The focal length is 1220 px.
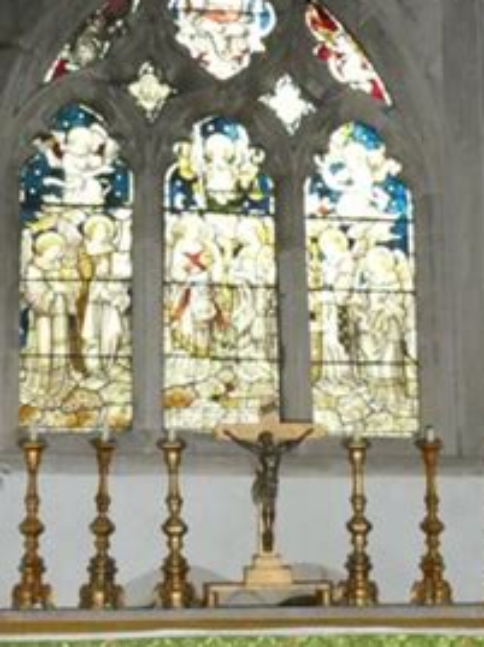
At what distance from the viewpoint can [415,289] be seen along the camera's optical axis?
692 centimetres

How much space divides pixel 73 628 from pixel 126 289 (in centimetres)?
277

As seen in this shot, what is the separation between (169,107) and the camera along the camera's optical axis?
704 cm

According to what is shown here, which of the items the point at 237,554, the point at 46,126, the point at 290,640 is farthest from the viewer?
the point at 46,126

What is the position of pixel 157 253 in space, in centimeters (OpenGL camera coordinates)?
(-46, 38, -676)

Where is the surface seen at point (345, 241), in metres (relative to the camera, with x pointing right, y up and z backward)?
(0.59, 0.46, -6.95)

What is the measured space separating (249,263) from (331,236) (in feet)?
1.63

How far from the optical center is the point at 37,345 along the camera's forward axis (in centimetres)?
659

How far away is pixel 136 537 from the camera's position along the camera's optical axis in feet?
19.0

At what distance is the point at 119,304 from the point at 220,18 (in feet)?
6.07

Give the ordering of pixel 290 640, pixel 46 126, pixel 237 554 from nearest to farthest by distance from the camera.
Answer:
1. pixel 290 640
2. pixel 237 554
3. pixel 46 126

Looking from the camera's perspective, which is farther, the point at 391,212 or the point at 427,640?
the point at 391,212

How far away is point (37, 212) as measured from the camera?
22.3ft

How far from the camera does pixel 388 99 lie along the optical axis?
23.7 ft

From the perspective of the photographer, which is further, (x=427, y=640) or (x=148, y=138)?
(x=148, y=138)

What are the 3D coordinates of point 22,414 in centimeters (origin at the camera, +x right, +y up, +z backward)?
(-115, -48, -642)

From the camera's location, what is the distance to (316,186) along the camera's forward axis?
277 inches

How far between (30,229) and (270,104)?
5.16ft

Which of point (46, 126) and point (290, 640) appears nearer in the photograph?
point (290, 640)

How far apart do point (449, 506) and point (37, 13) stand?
3.60 m

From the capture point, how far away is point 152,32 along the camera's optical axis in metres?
7.19

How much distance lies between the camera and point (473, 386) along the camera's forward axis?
6.46 meters

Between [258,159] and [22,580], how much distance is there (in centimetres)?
313
